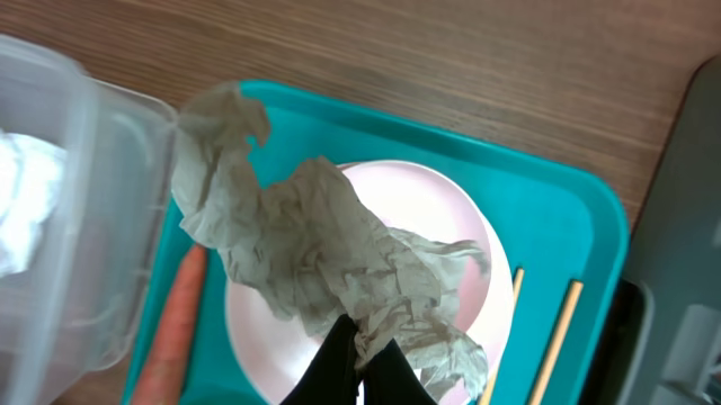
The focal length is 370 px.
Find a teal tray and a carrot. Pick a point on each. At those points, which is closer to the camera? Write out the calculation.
Teal tray: at (552, 208), depth ~ 25.5 cm
Carrot: at (159, 387), depth ~ 23.2 cm
Compare the depths: 23.2 < 25.5
Answer: carrot
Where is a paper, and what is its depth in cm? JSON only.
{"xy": [306, 246], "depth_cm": 11.3}
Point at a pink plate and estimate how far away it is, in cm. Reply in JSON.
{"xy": [417, 200], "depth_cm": 20.4}
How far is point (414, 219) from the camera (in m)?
0.206
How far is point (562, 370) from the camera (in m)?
0.258
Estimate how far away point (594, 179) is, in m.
0.243
